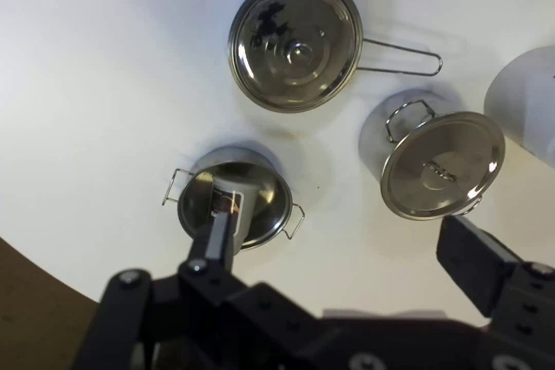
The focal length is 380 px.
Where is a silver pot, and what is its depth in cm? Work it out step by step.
Pixel: (430, 144)
Endpoints: (362, 129), (488, 186)
Apparent size = sqrt((488 - 362)^2 + (186 - 129)^2) = 138 px
Actual size: about 10.9 cm
Depth = focal length * actual size / apparent size = 380 * 10.9 / 138 = 30.0 cm
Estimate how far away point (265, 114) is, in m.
0.319
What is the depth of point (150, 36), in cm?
27.4
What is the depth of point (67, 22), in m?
0.262
